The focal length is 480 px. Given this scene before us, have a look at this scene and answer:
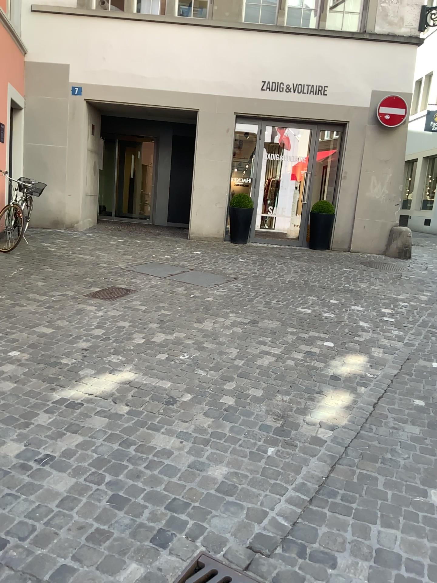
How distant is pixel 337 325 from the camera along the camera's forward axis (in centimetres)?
462

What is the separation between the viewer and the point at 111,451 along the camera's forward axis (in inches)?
95.0

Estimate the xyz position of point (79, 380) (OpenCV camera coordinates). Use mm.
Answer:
(-905, 586, 3137)

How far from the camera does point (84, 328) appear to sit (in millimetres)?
4094

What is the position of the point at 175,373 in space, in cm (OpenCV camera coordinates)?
(-30, 58, 334)

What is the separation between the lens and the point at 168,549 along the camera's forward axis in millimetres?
1820

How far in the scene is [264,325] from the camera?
450 cm

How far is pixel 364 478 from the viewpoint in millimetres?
2324

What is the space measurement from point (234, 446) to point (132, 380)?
96 cm

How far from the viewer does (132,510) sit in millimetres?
2016

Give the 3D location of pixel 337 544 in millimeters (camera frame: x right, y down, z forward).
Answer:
(461, 998, 1902)

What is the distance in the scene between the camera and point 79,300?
4832mm

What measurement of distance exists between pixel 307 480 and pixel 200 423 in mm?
696

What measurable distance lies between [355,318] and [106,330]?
2.44 meters

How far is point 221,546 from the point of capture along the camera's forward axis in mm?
1855

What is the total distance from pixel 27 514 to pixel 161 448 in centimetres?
71

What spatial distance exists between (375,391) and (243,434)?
43.8 inches

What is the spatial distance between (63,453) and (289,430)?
1.20m
